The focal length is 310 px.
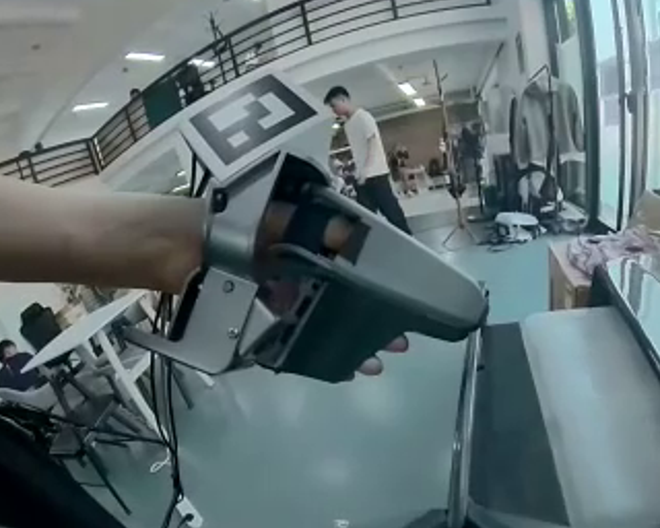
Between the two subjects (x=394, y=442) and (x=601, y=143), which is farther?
(x=601, y=143)

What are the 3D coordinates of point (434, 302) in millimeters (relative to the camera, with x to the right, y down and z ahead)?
(44, 15, 131)

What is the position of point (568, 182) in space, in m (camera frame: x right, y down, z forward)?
(2.232, -0.978, 2.552)

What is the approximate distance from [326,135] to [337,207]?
0.147 ft

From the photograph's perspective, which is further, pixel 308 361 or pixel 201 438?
pixel 201 438

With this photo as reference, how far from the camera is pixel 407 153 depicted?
516.2 centimetres

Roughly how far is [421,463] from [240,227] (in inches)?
42.61

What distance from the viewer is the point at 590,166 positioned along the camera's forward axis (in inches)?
84.21

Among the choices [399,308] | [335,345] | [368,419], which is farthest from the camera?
[368,419]

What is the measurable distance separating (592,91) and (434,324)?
122.00 inches

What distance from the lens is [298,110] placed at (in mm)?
161

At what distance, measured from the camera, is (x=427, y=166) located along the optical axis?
5.02 metres

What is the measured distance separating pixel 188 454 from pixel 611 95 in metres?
3.54

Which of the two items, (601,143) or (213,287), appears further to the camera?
(601,143)

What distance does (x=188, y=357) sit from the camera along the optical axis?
0.475 feet

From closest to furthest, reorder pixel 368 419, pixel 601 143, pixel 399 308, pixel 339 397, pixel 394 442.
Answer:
pixel 399 308
pixel 394 442
pixel 368 419
pixel 339 397
pixel 601 143

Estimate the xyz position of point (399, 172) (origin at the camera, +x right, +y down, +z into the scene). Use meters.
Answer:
(1.057, -1.540, 5.218)

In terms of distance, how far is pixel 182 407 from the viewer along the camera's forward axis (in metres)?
1.88

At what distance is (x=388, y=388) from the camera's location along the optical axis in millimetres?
1345

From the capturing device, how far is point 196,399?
6.249ft

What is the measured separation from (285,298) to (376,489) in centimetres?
102.9

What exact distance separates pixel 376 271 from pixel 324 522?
3.607 ft

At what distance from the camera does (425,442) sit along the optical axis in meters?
0.98
